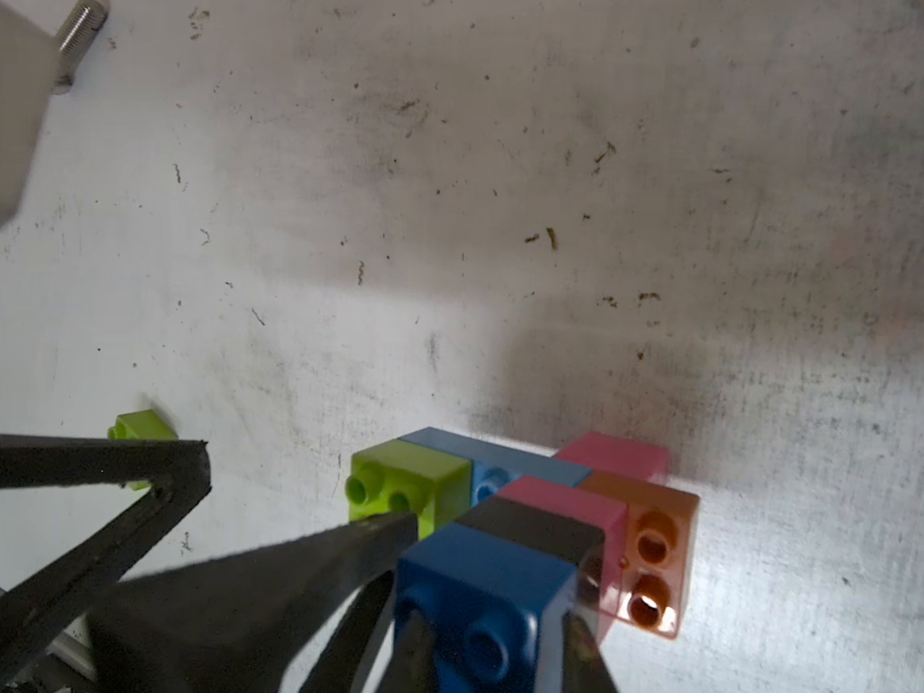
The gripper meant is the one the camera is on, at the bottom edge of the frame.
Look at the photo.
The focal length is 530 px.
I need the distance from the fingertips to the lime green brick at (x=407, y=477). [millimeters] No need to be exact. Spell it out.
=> Seventy-four millimetres.
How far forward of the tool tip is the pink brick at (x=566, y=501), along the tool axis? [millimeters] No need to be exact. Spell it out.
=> Forty-three millimetres.
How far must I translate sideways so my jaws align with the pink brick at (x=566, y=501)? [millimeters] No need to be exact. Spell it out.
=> Right seventeen millimetres.
